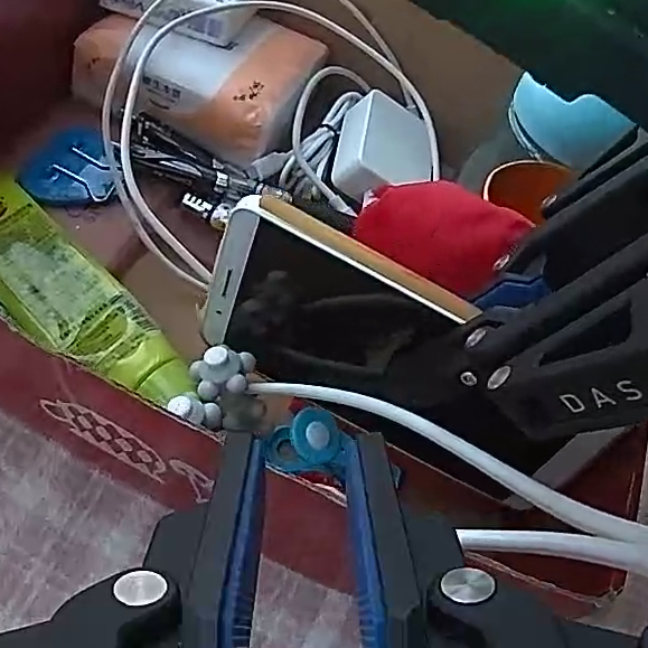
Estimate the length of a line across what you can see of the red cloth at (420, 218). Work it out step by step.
True size ≈ 4.6 cm
Edge pixels: (373, 193), (498, 259)
Apparent size = √((498 - 373)² + (259 - 193)²) = 141 px
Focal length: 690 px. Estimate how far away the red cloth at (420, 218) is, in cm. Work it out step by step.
Distance from the camera = focal length · true size / apparent size = 690 · 4.6 / 141 = 22.5 cm
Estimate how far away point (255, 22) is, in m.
0.34
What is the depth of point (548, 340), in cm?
14.9
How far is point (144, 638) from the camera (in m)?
0.07
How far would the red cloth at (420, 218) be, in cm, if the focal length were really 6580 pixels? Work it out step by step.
Distance from the camera = focal length · true size / apparent size = 6580 · 4.6 / 141 = 214.7 cm
